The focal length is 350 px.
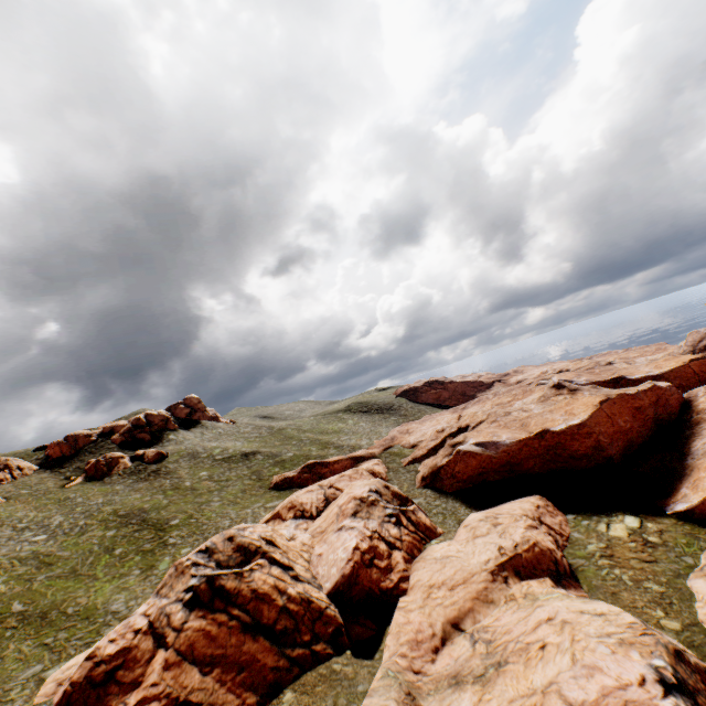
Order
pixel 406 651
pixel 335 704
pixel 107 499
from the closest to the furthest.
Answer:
pixel 335 704 < pixel 406 651 < pixel 107 499

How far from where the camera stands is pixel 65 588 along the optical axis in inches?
1294

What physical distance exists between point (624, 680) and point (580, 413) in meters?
36.9

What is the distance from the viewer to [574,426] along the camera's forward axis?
44.5m

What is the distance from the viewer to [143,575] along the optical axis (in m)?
34.8

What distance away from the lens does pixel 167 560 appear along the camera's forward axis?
120 feet

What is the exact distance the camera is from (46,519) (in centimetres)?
4628

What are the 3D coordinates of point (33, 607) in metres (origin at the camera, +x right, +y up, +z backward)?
(-27.55, -21.94, -30.45)

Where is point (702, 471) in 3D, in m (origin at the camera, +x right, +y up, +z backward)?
(36.53, -12.41, -36.94)

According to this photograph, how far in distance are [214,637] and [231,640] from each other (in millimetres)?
1092

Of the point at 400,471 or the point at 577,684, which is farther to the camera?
the point at 400,471

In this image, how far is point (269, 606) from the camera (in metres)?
25.4

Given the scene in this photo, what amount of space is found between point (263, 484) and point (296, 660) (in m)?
32.2

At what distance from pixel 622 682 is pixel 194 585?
82.7 ft

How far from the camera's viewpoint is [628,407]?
156 ft

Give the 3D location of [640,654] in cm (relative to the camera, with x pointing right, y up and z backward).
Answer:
(1313, -1378, -1612)

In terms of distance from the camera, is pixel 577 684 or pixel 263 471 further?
pixel 263 471

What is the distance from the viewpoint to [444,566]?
29.1 metres

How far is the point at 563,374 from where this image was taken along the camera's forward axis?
247 feet

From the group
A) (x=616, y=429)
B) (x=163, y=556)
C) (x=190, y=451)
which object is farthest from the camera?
(x=190, y=451)

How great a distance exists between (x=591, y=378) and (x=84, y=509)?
88.8 m

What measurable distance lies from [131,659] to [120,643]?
1.30m

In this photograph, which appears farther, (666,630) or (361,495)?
(361,495)
